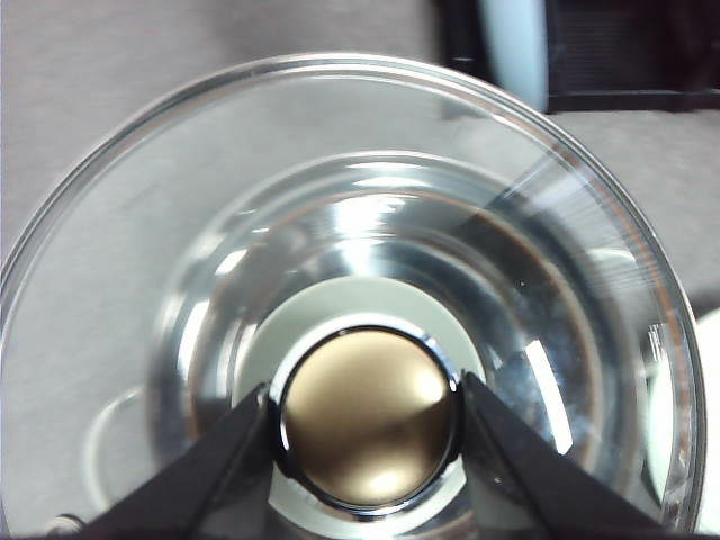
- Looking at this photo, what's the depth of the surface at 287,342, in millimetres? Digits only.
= 139
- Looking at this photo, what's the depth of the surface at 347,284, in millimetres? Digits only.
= 139
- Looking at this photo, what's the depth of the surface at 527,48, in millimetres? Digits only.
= 298
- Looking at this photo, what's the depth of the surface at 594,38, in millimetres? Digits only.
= 437
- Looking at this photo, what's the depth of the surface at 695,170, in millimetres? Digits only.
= 418
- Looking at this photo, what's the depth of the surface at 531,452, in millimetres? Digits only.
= 85
